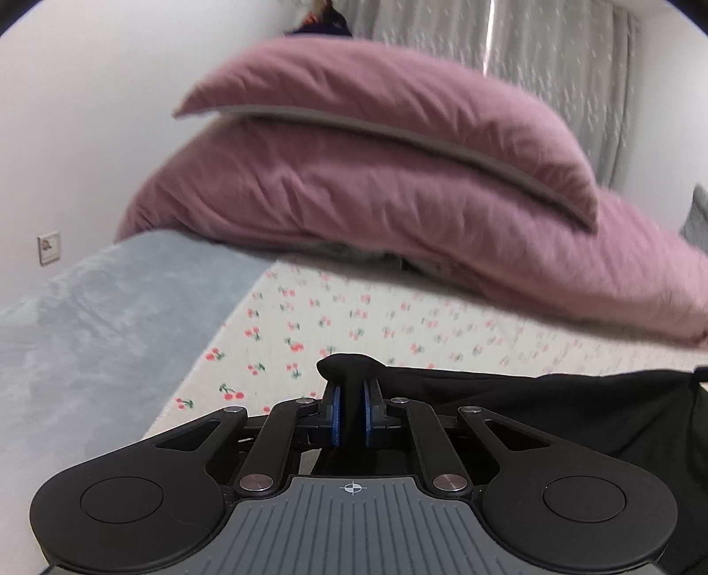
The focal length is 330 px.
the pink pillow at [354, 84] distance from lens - 343 millimetres
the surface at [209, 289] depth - 312 millimetres
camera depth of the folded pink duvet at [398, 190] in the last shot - 383 millimetres
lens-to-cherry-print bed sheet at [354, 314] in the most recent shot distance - 340 millimetres
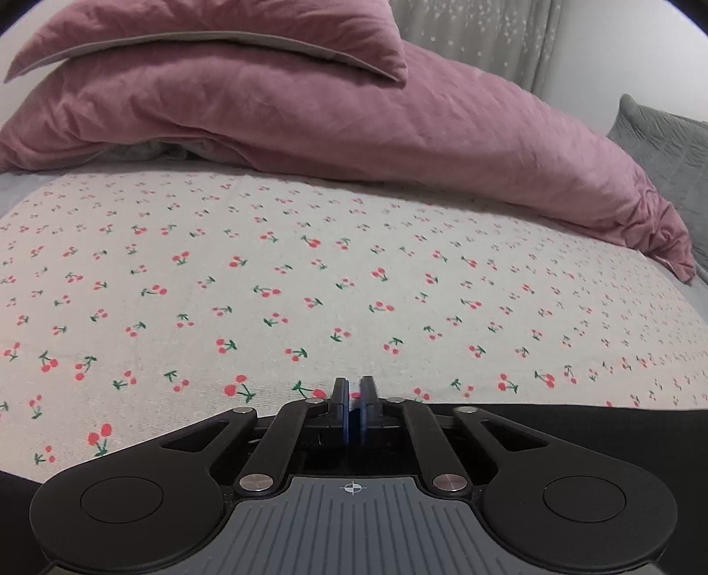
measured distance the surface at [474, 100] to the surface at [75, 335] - 549 millimetres
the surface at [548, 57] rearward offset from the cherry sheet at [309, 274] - 1309 millimetres
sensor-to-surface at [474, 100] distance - 408 millimetres
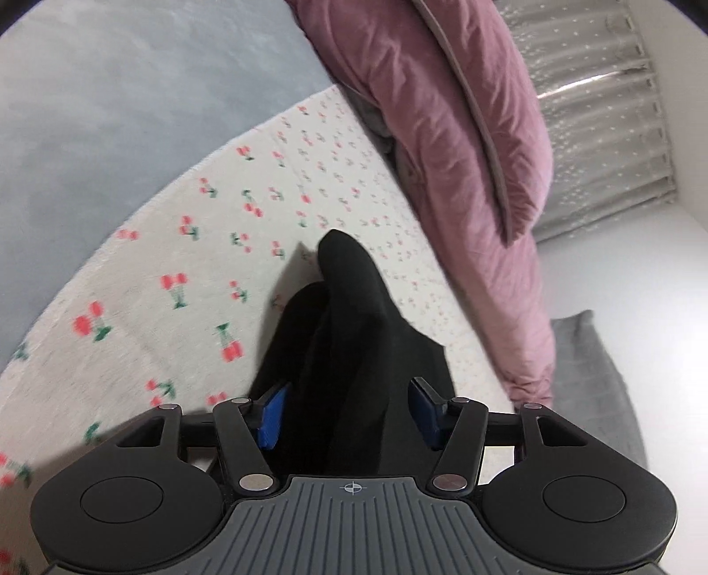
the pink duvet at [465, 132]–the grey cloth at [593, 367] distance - 1757 millimetres
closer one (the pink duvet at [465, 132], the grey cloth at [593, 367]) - the pink duvet
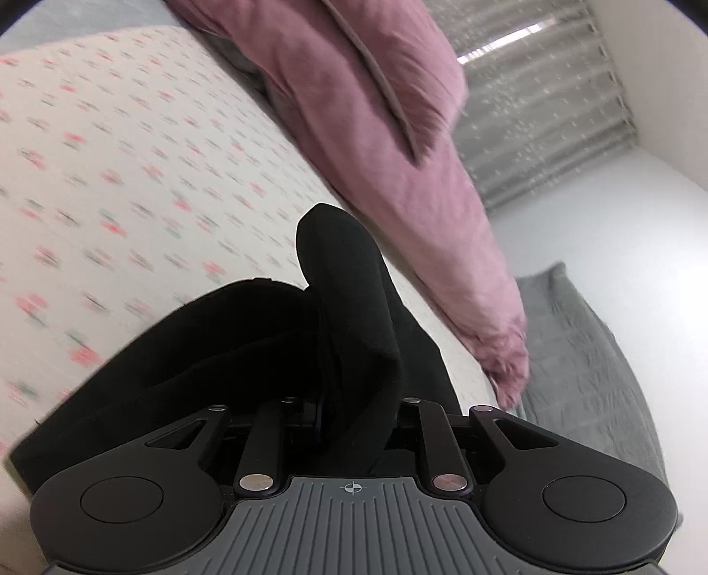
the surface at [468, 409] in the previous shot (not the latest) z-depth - 92 millimetres
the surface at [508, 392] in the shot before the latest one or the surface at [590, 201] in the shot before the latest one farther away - the surface at [590, 201] in the shot before the latest one
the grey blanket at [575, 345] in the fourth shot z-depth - 1423 millimetres
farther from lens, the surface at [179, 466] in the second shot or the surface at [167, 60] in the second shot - the surface at [167, 60] in the second shot
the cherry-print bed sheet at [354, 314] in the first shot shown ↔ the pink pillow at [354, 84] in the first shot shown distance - 284 millimetres
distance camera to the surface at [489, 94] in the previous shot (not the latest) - 438 millimetres
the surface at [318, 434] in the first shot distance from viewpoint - 93 millimetres
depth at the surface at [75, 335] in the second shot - 142 millimetres
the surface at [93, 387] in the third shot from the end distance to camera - 124 millimetres
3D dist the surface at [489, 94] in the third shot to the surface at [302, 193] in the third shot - 425 millimetres
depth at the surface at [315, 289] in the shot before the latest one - 195 millimetres
